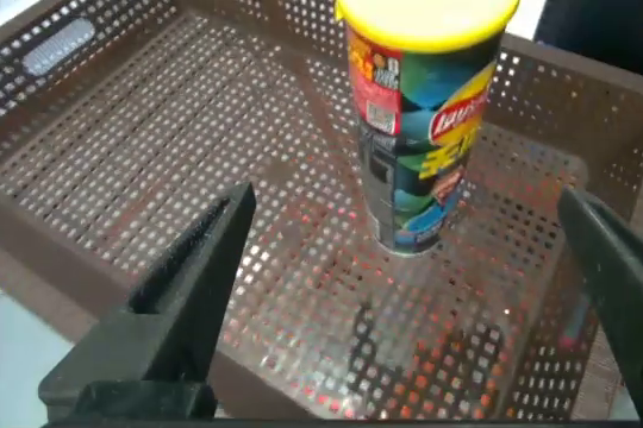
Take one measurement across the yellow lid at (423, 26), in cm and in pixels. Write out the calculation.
Actual size ≈ 5.9 cm
Edges: (351, 26), (504, 26)
Size in the image = 504 − 351 = 153 px
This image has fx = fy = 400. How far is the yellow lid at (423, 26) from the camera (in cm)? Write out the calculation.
Distance from the camera = focal length × actual size / size in the image = 400 × 5.9 / 153 = 15.4 cm
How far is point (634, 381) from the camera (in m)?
0.09
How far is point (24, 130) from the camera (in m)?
0.37
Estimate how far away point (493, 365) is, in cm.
28.4
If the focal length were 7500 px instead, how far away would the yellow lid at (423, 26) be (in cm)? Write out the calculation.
Distance from the camera = focal length × actual size / size in the image = 7500 × 5.9 / 153 = 289.2 cm
